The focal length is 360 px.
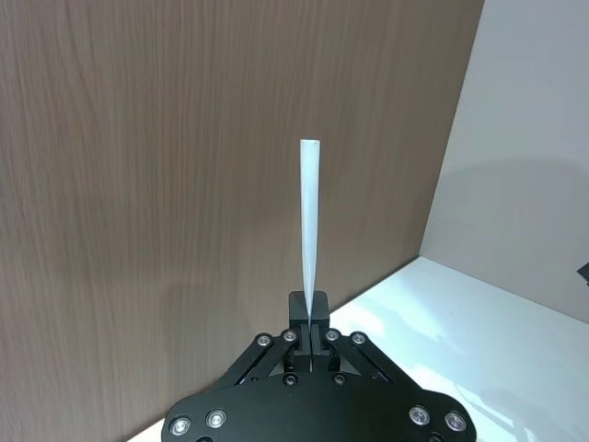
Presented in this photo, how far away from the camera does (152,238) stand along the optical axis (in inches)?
11.57

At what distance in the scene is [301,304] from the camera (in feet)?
0.549

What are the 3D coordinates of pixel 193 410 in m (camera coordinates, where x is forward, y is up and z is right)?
(0.110, -0.057, -0.030)

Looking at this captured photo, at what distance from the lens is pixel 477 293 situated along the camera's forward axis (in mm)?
748

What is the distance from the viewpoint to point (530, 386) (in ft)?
1.639

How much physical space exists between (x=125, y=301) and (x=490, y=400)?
449 mm

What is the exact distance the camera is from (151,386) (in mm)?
346

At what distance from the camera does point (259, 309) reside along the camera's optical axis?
0.439 metres

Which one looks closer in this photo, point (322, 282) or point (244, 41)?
point (244, 41)

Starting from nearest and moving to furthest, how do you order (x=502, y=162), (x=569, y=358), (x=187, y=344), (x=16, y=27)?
1. (x=16, y=27)
2. (x=187, y=344)
3. (x=569, y=358)
4. (x=502, y=162)

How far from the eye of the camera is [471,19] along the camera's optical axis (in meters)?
0.637

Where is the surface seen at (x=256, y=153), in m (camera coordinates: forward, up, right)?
(0.352, 0.067, -0.036)

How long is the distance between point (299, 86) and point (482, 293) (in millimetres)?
618

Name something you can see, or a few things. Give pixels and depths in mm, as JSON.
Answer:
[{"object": "wooden wall", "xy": [185, 184], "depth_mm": 302}]

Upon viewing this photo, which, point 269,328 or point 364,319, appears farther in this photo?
point 364,319

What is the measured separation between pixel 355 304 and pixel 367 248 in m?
0.099

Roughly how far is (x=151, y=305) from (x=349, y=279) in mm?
366

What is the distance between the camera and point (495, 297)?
2.431 ft
